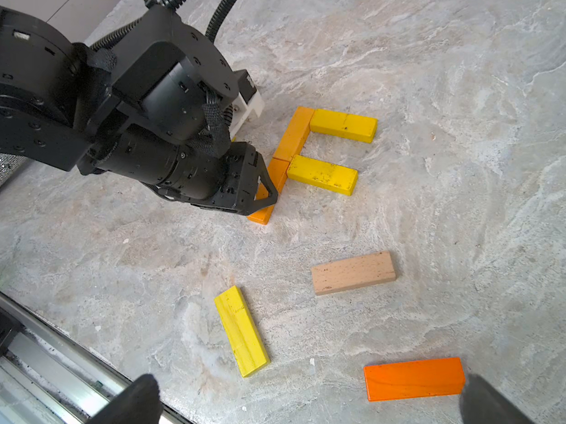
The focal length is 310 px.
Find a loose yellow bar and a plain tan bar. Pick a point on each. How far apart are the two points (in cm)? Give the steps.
Loose yellow bar: at (241, 329), depth ~ 33.6 cm
Plain tan bar: at (352, 272), depth ~ 34.0 cm
Offset in the image plane ~ 13.5 cm
Depth offset = 34.0 - 33.6 = 0.4 cm
Distance = sqrt(offset in the image plane**2 + depth offset**2) = sqrt(13.5**2 + 0.4**2) = 13.5 cm
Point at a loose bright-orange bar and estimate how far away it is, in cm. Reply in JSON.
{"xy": [413, 379], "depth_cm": 28.9}
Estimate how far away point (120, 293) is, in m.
0.399
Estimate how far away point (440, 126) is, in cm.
41.0
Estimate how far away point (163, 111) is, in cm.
22.5
